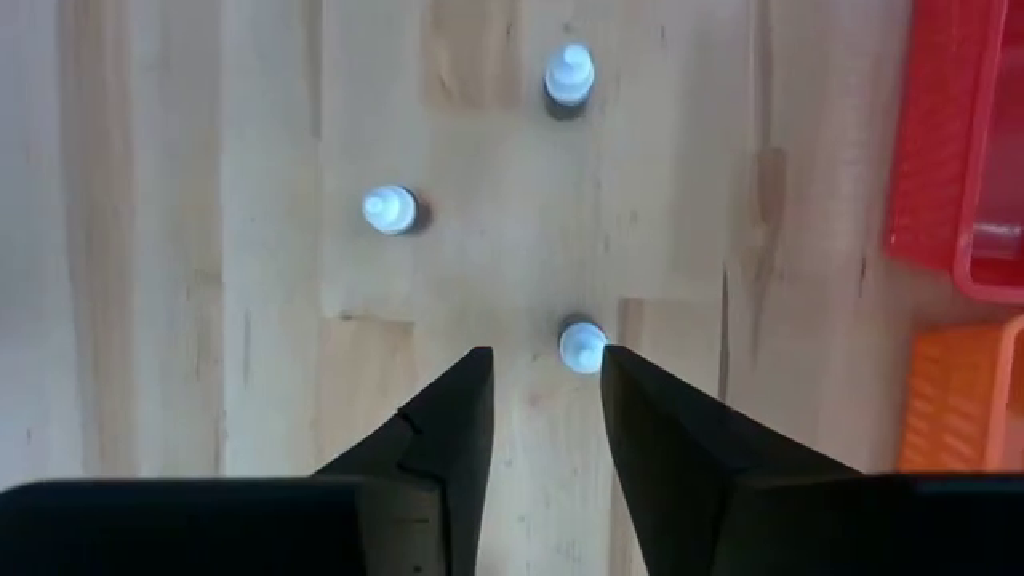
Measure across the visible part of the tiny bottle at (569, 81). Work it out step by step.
Physical size ≈ 1.8 cm
Edges: (544, 81), (594, 81)
Size in the image = 594 - 544 = 50 px
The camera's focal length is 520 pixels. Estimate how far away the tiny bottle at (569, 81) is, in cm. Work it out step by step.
Depth = focal length · physical size / size in the image = 520 · 1.8 / 50 = 18.7 cm
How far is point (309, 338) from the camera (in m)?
0.234
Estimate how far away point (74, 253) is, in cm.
24.2
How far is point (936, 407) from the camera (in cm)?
19.0
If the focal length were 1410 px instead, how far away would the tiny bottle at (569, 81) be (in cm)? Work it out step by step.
Depth = focal length · physical size / size in the image = 1410 · 1.8 / 50 = 50.8 cm
